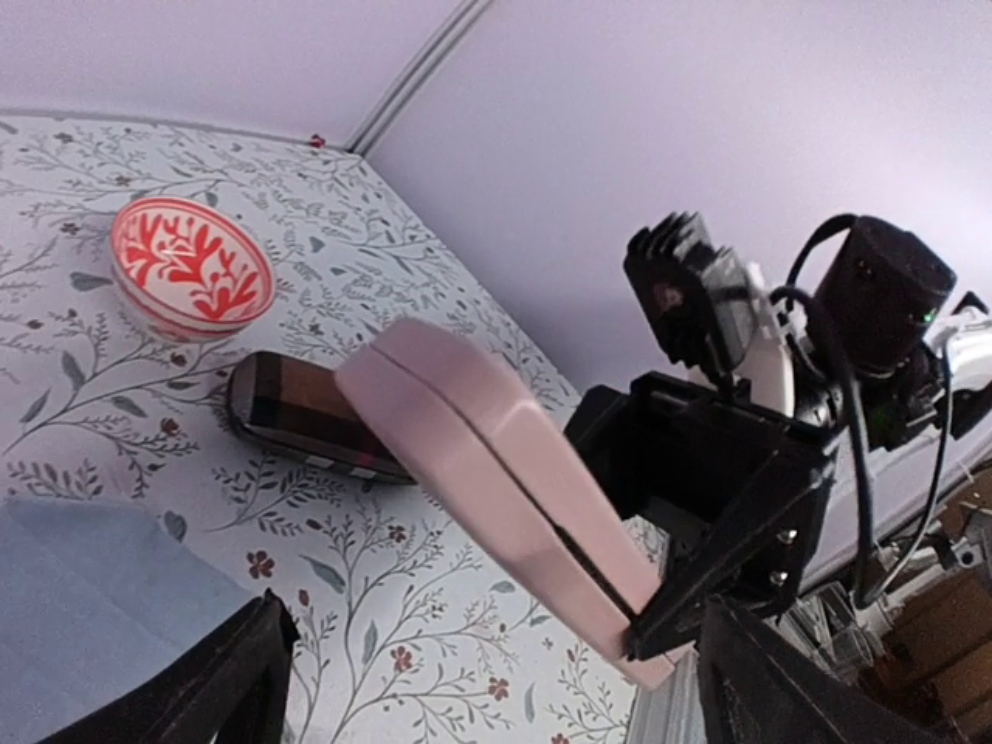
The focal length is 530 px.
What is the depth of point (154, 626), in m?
0.18
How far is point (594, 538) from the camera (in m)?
0.13
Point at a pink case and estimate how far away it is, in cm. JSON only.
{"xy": [453, 411], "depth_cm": 11.2}
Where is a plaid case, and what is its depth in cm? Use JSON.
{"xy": [287, 406], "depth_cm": 29.2}
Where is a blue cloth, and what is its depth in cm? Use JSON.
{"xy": [109, 600], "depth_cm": 17.6}
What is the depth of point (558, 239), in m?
0.74
